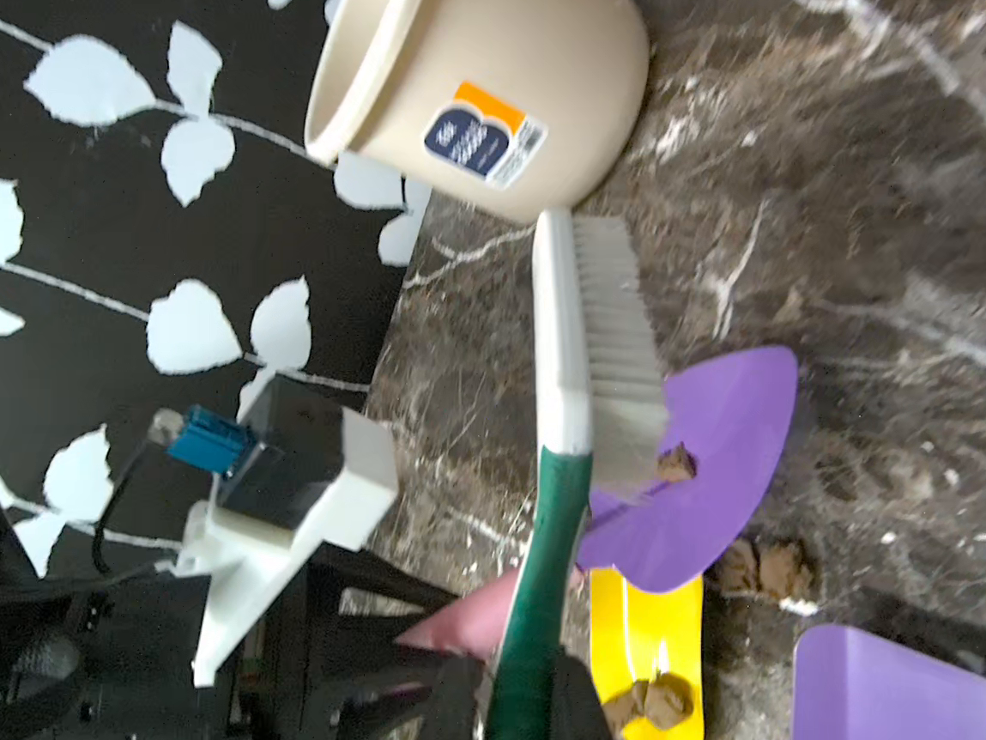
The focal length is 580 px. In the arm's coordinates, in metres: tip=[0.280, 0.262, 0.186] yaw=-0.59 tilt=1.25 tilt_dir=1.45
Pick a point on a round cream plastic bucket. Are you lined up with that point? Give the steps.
Round cream plastic bucket: at (497, 27)
Spot straight below the gripper: (932, 706)
Gap right in the image ≈ -0.068 m
Gap up in the image ≈ 0.300 m
Image right, in the arm's axes = (cos(yaw), sin(yaw)) = (cos(-0.59), sin(-0.59)) = (0.831, -0.556)
Image up, in the arm's axes = (-sin(yaw), cos(yaw)) = (0.556, 0.831)
Move = gap right × image right + gap up × image up = -0.068 × (0.831, -0.556) + 0.300 × (0.556, 0.831) = (0.110, 0.287) m
New position = tip + move = (0.280, 0.262) + (0.110, 0.287) = (0.390, 0.549) m
Length of the move = √(0.110² + 0.287²) = 0.307 m
Lined up (within 0.02 m)? 0.307 ≥ 0.02, so no
